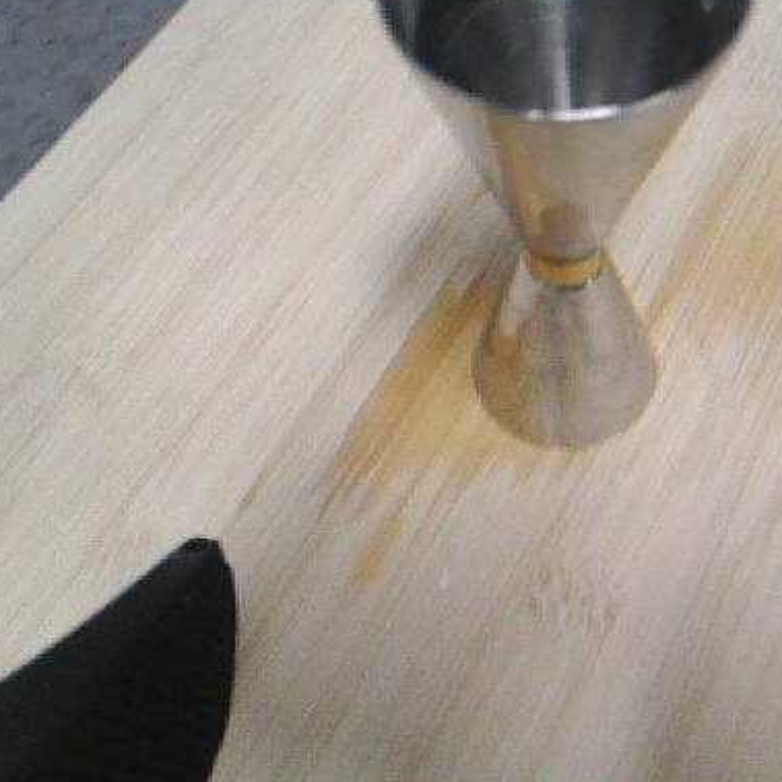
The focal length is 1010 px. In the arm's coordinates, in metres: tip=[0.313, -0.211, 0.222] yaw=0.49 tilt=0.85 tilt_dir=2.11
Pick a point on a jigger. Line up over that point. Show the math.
Jigger: at (566, 9)
Where the gripper would land: (538, 721)
Offset right in the image ≈ 0.004 m
Offset up in the image ≈ 0.083 m
Image right, in the arm's axes = (cos(yaw), sin(yaw)) = (cos(0.49), sin(0.49)) = (0.882, 0.471)
Image up, in the arm's axes = (-sin(yaw), cos(yaw)) = (-0.471, 0.882)
Move = offset right · image right + offset up · image up = 0.004 · (0.882, 0.471) + 0.083 · (-0.471, 0.882) = (-0.036, 0.075) m
Goal = tip + move = (0.313, -0.211) + (-0.036, 0.075) = (0.277, -0.136) m
Distance to move = √((-0.036)² + 0.075²) = 0.083 m
Lined up to begin with (within 0.02 m)? 0.083 ≥ 0.02, so no
